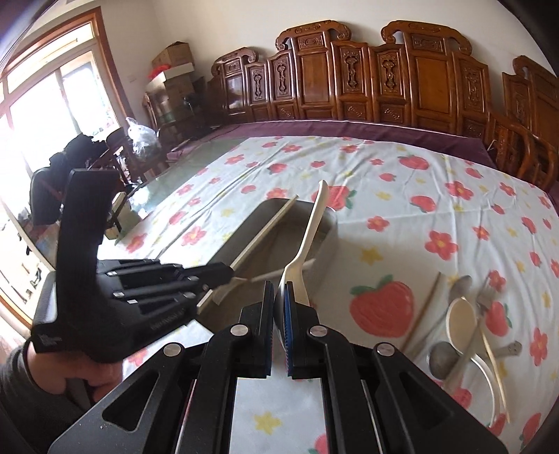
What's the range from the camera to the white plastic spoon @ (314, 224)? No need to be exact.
17 centimeters.
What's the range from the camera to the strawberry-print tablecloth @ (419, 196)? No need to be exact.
33 centimeters.
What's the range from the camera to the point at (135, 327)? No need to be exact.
9 centimeters.
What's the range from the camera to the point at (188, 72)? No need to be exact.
138 centimeters.
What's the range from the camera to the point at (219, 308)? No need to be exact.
26 centimeters.
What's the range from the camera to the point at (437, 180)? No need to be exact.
35 centimeters.
